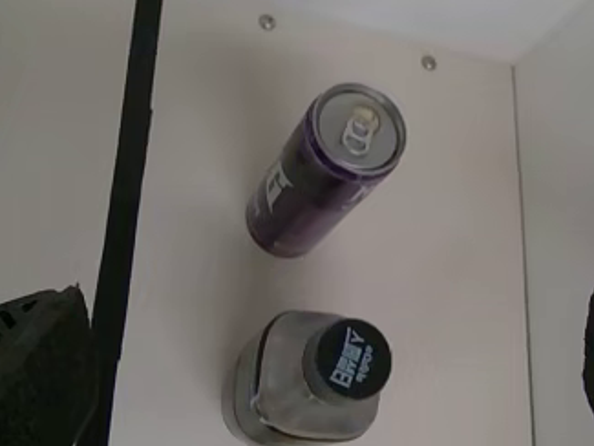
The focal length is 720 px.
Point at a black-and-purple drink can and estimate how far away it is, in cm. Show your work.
Location: (348, 141)
Edges: (285, 147), (362, 196)
Span in the image = sqrt((362 - 285)^2 + (196 - 147)^2) = 91 px
True span: about 5.2 cm
Depth = focal length * true span / span in the image = 720 * 5.2 / 91 = 41.1 cm
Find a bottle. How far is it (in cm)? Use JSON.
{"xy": [307, 379], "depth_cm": 33.5}
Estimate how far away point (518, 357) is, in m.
0.564
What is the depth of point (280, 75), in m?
0.553
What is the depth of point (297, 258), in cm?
51.4
